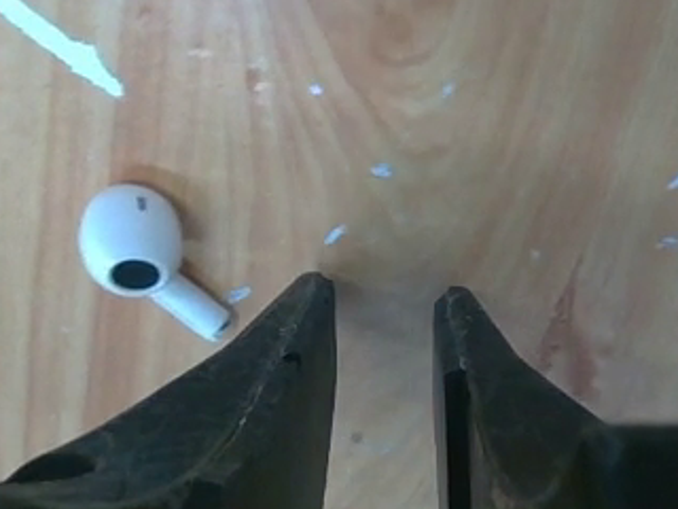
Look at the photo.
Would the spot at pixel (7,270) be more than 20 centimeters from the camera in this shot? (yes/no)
No
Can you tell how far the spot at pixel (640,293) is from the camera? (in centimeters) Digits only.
14.5
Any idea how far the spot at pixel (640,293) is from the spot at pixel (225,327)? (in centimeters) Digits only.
7.1
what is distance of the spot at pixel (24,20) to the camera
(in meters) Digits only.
0.137
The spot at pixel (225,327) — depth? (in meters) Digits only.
0.162
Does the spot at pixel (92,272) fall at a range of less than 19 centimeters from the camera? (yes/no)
Yes
